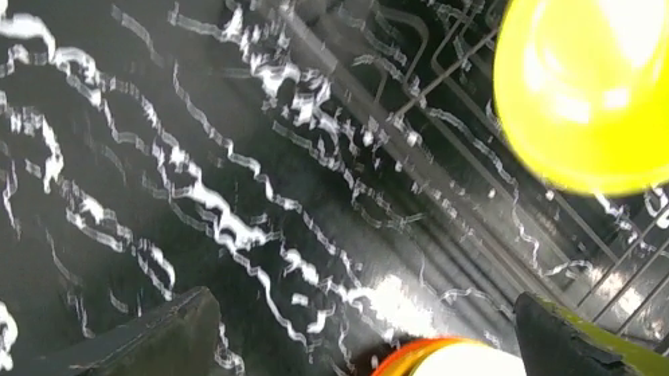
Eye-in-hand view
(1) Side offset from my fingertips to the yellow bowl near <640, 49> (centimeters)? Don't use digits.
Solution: twelve centimetres to the right
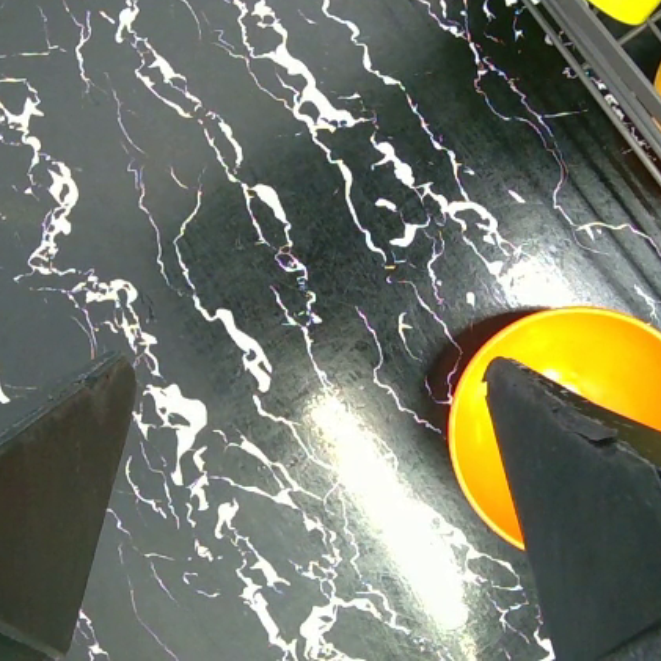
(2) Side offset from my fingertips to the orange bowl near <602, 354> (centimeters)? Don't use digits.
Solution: fourteen centimetres to the right
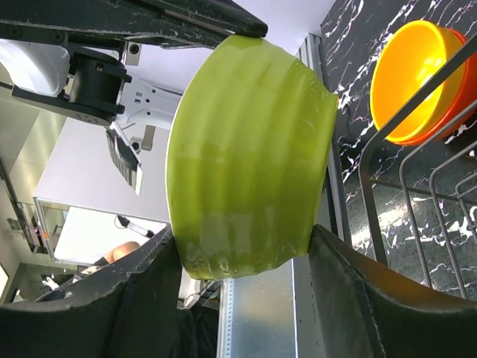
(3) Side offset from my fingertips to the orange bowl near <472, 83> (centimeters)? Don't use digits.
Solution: nineteen centimetres to the right
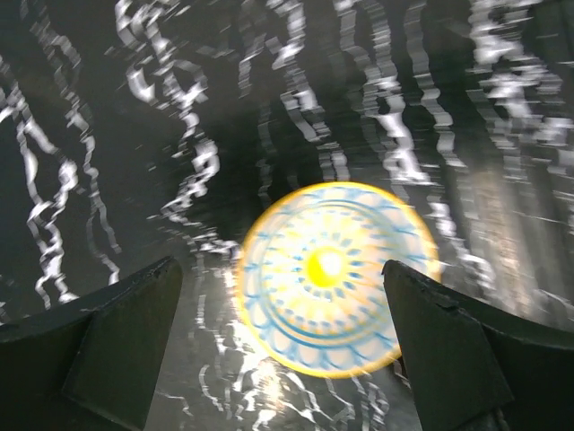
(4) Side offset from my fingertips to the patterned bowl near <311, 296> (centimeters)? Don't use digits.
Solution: two centimetres to the right
